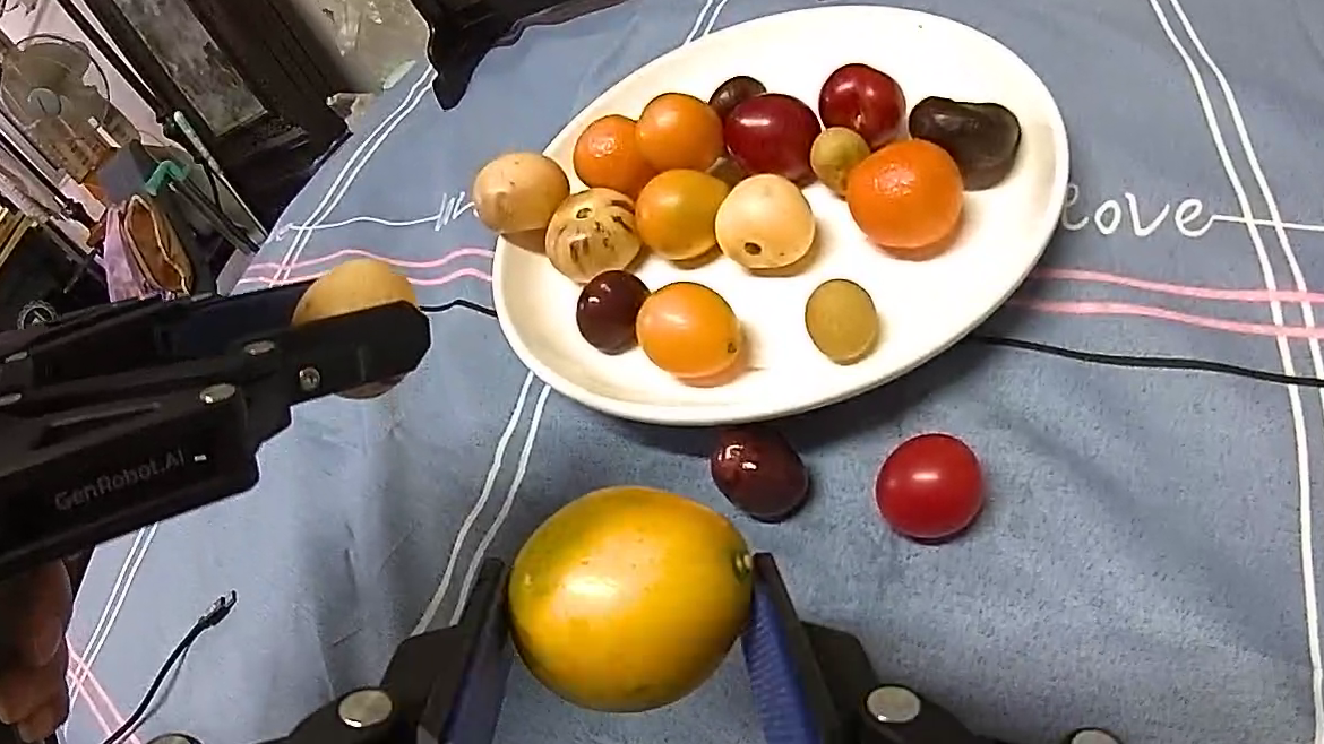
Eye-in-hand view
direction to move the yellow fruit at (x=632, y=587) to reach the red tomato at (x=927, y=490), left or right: right
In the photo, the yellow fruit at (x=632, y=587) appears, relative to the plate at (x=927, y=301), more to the left.
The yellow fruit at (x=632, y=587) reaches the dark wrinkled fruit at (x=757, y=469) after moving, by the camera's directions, 0.04 m right, 0.01 m up and 0.11 m forward.
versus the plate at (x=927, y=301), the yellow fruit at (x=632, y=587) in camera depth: closer
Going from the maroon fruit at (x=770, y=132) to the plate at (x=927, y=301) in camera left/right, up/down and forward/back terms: 0.05 m right, 0.08 m down and 0.04 m back.
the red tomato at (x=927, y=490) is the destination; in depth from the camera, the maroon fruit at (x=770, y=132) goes closer
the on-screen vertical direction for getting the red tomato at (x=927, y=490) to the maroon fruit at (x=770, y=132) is up
